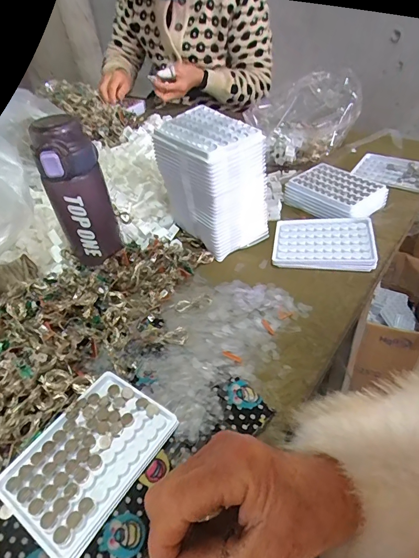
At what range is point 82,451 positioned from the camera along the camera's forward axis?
1.020 feet

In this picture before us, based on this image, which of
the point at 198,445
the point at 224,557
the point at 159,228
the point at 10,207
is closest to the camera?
the point at 224,557

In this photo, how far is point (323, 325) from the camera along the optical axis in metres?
0.414

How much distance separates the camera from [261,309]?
43.8 centimetres

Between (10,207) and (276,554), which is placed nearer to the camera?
(276,554)

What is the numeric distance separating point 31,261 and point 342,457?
436 millimetres

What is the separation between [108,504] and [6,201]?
30.9 centimetres

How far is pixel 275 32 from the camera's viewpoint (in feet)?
6.528

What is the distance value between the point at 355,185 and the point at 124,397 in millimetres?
448

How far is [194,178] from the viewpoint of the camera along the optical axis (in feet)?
1.502

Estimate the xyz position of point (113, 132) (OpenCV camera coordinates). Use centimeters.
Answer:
(-20.8, -31.7, 79.3)

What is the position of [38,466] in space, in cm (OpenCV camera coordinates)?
(-14.3, 15.6, 30.6)

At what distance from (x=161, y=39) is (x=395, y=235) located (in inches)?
37.29

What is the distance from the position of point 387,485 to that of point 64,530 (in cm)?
22.5

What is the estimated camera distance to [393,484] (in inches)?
8.33

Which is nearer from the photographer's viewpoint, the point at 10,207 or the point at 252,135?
the point at 10,207

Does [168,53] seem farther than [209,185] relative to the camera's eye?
Yes

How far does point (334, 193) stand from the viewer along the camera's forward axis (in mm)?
550

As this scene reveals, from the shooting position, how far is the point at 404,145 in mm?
632

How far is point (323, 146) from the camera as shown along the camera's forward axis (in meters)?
0.715

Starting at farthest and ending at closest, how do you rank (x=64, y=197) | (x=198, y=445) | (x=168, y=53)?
(x=168, y=53)
(x=64, y=197)
(x=198, y=445)

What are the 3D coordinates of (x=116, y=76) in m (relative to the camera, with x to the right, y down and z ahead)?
(-0.256, -0.555, 1.005)

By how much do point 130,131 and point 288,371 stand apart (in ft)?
2.032
